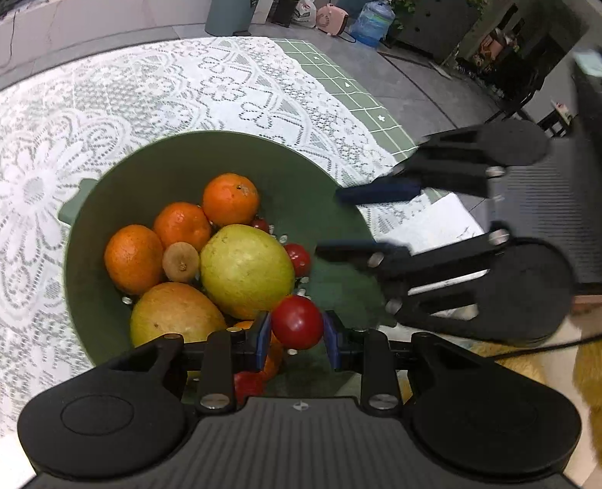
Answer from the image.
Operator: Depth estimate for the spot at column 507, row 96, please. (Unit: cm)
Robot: Somewhere near 345.6 centimetres.
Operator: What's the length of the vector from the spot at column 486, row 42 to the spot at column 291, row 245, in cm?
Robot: Just about 520.7 centimetres.
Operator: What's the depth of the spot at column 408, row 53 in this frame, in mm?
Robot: That's 2327 millimetres.
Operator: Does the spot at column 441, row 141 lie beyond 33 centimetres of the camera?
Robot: No
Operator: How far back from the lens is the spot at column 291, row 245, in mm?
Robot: Its depth is about 238 millimetres.
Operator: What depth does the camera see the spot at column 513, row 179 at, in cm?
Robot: Approximately 11.2 centimetres.
